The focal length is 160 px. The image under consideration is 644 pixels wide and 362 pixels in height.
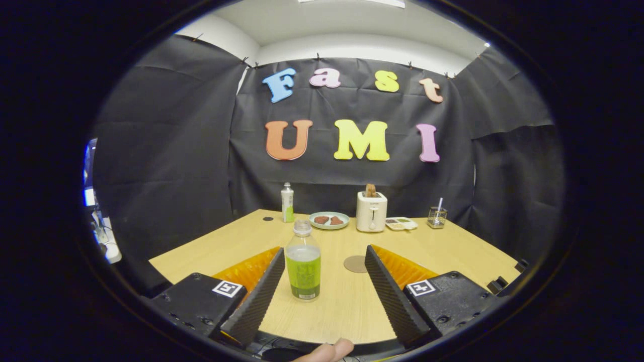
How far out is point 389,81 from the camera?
35.74 inches

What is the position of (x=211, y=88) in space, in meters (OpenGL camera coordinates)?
(-0.781, 0.748, -0.674)

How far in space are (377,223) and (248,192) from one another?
85.1cm

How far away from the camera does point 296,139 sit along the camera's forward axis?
991 millimetres

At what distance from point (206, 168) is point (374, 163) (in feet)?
3.414

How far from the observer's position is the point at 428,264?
1.124 ft

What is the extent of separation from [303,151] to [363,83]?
2.398ft

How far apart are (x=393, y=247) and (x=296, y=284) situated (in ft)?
1.276

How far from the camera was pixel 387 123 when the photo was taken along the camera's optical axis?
93.9cm

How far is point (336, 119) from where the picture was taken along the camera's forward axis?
97.0 cm

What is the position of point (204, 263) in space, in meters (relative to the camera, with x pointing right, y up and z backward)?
(-0.339, -0.253, -0.291)

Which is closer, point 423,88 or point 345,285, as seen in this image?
point 345,285

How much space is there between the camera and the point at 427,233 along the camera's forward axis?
1.916 feet

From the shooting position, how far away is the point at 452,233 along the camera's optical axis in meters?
0.539

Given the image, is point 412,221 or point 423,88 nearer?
point 412,221

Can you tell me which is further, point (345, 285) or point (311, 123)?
point (311, 123)

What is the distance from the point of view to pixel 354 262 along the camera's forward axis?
16.26 inches

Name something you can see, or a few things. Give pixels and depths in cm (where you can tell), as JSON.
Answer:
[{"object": "wooden table", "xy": [453, 251], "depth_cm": 38.2}, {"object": "clear bottle", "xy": [302, 269]}, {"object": "plate", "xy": [328, 220], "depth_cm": 80.4}, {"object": "white bottle", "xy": [287, 203], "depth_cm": 77.4}, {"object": "round brown coaster", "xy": [356, 263], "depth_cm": 40.4}, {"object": "small divided tray", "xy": [401, 223], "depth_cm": 70.9}]
